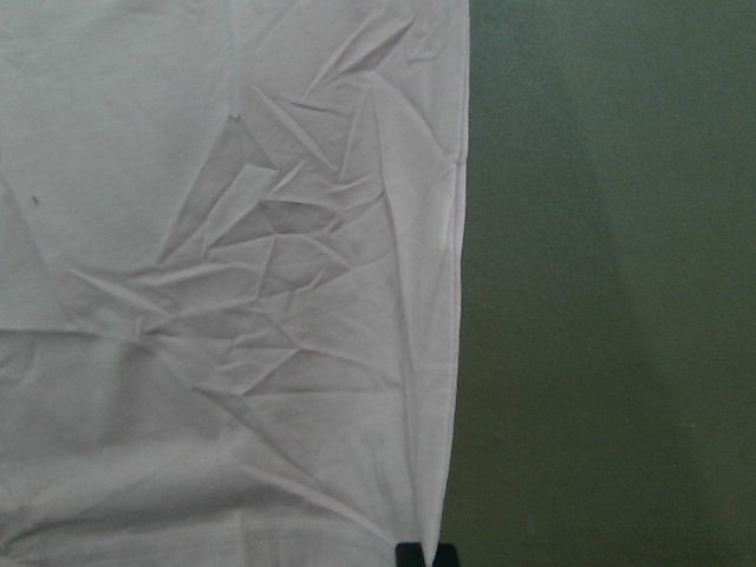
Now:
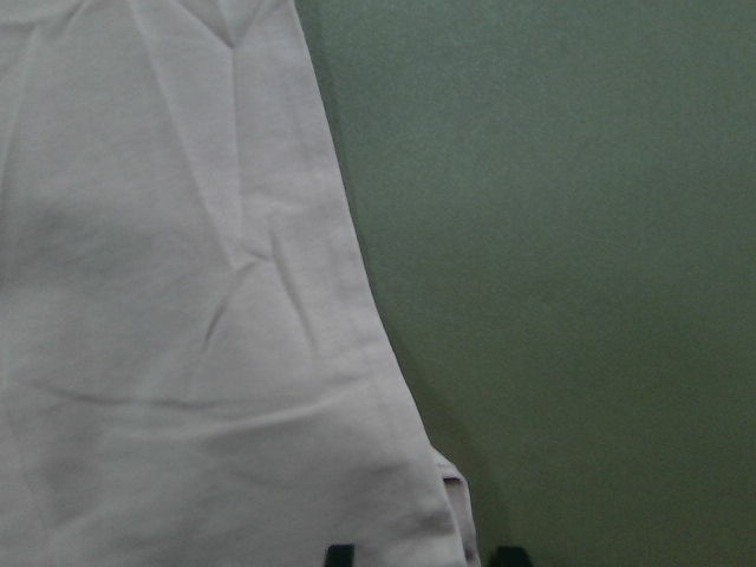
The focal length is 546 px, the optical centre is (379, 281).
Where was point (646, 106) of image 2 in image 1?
out of view
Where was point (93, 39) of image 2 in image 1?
out of view
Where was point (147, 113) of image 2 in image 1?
out of view
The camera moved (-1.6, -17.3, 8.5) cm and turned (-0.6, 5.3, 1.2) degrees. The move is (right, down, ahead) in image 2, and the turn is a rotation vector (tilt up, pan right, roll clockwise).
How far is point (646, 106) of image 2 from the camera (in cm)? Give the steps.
Match in image 1: out of view, so can't triangulate
Depth ≈ 15.9 cm
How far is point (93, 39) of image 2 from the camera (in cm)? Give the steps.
Match in image 1: out of view, so can't triangulate
Depth ≈ 16.4 cm
